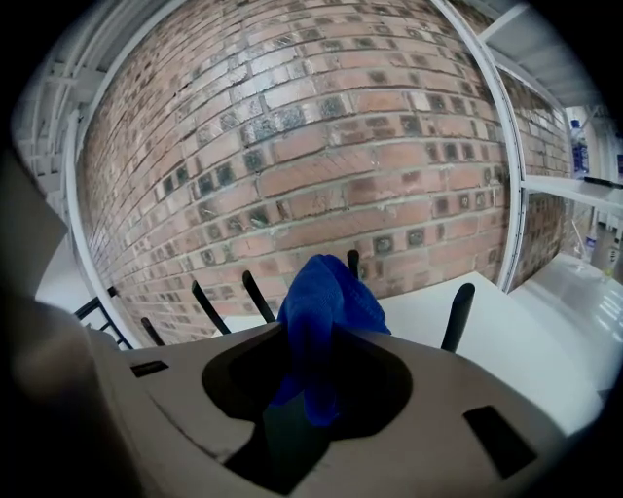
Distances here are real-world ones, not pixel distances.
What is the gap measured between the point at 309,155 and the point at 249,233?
223 millimetres

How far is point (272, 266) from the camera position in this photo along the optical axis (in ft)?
1.193

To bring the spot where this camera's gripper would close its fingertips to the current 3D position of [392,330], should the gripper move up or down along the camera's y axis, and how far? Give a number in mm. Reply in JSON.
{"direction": "down", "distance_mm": 121}

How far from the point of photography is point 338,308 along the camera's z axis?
10.2 centimetres

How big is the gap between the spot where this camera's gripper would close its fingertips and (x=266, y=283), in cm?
30.3

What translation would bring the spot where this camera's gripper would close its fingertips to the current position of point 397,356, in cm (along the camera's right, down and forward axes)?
(4.4, -0.6, -5.7)

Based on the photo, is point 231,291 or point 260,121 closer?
point 260,121

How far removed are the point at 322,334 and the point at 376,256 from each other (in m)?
0.285

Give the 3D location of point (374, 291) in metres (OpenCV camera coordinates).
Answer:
(0.165, 0.114, 0.359)

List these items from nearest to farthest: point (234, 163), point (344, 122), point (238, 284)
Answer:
point (344, 122) < point (234, 163) < point (238, 284)

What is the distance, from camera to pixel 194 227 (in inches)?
13.79

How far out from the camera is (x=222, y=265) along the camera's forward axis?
0.380 metres

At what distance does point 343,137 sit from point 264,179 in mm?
186

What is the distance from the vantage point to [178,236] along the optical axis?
367 mm

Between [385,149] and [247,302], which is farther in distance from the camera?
[247,302]

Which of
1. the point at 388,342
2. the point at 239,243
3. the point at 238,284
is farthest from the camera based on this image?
the point at 238,284

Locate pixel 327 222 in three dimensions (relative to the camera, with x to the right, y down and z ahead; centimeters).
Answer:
(3.5, -5.5, 31.2)

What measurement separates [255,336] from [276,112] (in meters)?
0.381

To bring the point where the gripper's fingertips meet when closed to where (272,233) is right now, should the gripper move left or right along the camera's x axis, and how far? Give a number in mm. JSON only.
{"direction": "left", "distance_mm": 84}

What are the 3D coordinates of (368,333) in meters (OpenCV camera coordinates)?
(0.034, 0.051, 0.077)

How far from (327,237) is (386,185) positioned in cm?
17.0

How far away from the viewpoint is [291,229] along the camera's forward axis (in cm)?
32.5

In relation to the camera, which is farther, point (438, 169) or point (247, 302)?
point (247, 302)

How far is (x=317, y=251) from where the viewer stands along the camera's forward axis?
337mm

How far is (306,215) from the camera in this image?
312mm

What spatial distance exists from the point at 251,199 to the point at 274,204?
0.055 m

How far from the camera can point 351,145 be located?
25.5cm
